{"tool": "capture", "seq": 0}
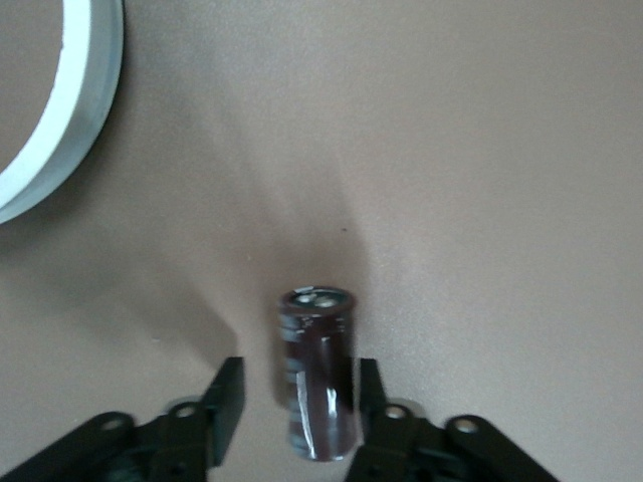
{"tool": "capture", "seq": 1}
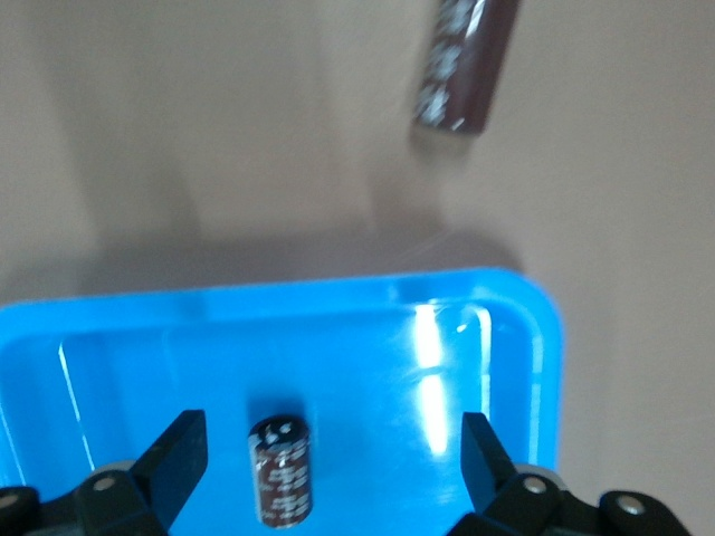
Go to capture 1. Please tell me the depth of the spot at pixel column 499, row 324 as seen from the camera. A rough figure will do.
21 cm
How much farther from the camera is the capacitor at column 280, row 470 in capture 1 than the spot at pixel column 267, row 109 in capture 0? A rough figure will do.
6 cm
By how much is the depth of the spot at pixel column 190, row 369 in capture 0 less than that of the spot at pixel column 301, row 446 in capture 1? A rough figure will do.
4 cm
